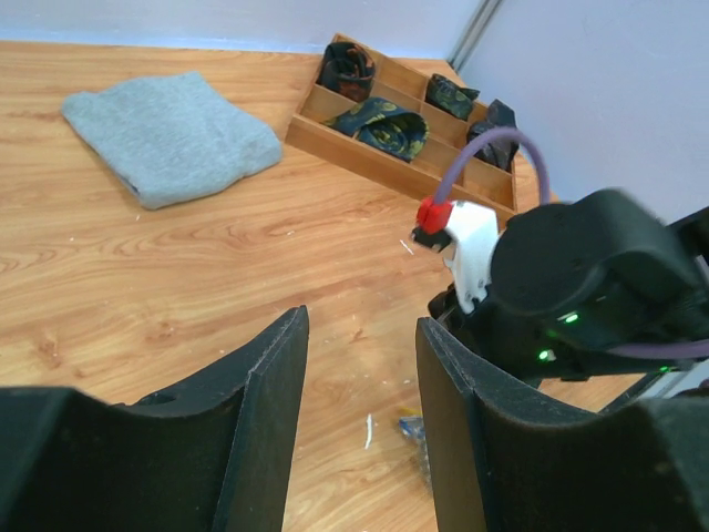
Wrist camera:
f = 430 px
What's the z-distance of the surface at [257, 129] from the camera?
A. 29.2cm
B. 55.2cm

B

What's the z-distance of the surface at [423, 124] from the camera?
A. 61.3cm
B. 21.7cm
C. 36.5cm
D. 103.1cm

A

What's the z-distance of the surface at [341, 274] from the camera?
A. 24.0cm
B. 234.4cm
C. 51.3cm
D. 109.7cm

C

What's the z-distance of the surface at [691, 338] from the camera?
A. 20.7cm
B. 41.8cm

A

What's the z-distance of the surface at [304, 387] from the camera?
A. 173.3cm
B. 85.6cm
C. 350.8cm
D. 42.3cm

D

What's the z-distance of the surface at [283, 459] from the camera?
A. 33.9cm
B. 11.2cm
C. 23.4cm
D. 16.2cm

B

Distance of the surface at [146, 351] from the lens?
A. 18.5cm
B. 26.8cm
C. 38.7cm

C

